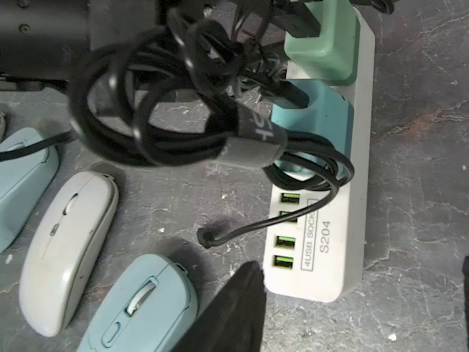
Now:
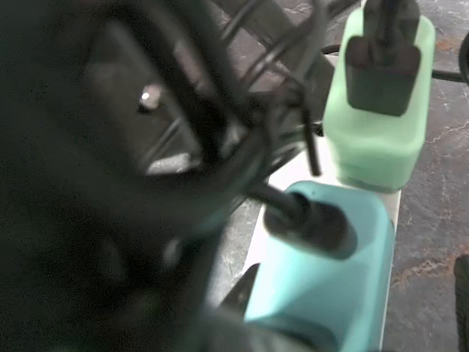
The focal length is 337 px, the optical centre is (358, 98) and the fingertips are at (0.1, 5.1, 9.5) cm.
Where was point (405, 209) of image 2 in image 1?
[381, 99]
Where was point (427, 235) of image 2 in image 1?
[395, 111]
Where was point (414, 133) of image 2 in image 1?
[325, 42]
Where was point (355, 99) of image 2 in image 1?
[294, 34]
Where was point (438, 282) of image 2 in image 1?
[403, 138]
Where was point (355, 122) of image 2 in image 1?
[298, 45]
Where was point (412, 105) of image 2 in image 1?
[323, 28]
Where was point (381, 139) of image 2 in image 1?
[310, 50]
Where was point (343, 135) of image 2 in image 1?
[293, 53]
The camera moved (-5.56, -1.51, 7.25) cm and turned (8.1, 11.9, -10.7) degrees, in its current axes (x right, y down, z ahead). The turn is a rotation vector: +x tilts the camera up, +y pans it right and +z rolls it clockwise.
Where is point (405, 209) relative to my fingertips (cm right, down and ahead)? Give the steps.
Match in image 1: (381, 99)
Lens distortion: small
Without the rotation = (381, 99) rotated by (-8.1, -11.9, 10.7) degrees = (306, 145)
Shift in x = 306 − 405 = -99 px
Pixels from centre = 306 − 358 = -52 px
Depth = (focal length × move right − pixels from centre × move ahead) / shift = (337 × (-5.56) − (-52) × 7.25) / (-99) = (-1873.72 − (-377)) / (-99) = -1496.72 / (-99) = 15.1 cm
Right of the camera ≈ 2.1 cm
Down from the camera ≈ 4.7 cm
Offset = (right, down, depth) − fingertips = (2.1, 4.7, 15.1) − (0.1, 5.1, 9.5) = (2.0, -0.4, 5.6) cm
Is that point where the fingertips would close? no
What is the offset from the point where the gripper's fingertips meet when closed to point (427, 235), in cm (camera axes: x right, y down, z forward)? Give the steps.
Match in image 1: (395, 111)
Lens distortion: small
Without the rotation = (395, 111) rotated by (-8.1, -11.9, 10.7) degrees = (317, 159)
Shift in x = 317 − 427 = -110 px
Pixels from centre = 317 − 358 = -41 px
Depth = (focal length × move right − pixels from centre × move ahead) / shift = (337 × (-5.56) − (-41) × 7.25) / (-110) = (-1873.72 − (-297.25)) / (-110) = -1576.47 / (-110) = 14.3 cm
Right of the camera ≈ 2.9 cm
Down from the camera ≈ 5.4 cm
Offset = (right, down, depth) − fingertips = (2.9, 5.4, 14.3) − (0.1, 5.1, 9.5) = (2.8, 0.3, 4.8) cm
Is that point where the fingertips would close? no
